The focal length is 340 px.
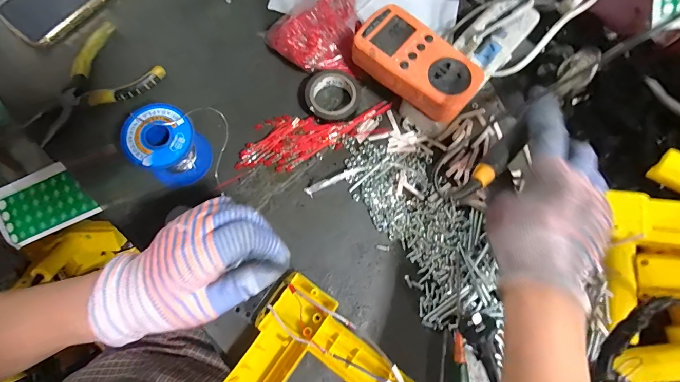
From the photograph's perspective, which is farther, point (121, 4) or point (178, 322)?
point (121, 4)

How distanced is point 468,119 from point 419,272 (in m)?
0.18

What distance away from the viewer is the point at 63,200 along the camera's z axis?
1.178ft

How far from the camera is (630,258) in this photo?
33.5 cm

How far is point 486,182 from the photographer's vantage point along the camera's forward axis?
27.1cm

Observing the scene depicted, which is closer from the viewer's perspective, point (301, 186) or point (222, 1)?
point (301, 186)

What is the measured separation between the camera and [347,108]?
14.62 inches

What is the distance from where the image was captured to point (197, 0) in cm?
41.9

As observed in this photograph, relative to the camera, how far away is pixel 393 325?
13.16 inches

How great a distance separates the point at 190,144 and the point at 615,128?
460 mm

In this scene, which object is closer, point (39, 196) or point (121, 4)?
point (39, 196)

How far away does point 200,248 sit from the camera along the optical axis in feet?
0.70

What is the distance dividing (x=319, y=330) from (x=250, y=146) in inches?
7.89

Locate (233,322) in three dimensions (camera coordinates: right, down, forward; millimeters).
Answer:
(-102, 126, 325)

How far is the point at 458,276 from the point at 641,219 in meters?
0.19

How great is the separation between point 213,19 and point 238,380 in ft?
1.32

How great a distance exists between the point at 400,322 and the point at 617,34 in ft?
1.40

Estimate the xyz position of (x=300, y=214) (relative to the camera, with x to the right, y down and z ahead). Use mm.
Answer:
(-41, 25, 354)

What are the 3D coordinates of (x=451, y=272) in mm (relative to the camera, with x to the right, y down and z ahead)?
(112, 82, 343)

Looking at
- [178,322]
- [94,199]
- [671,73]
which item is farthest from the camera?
[671,73]

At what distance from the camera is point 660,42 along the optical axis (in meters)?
0.40

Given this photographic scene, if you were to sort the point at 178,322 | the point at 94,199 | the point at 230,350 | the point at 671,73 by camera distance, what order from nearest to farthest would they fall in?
the point at 178,322
the point at 230,350
the point at 94,199
the point at 671,73

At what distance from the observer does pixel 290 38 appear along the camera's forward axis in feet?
1.21
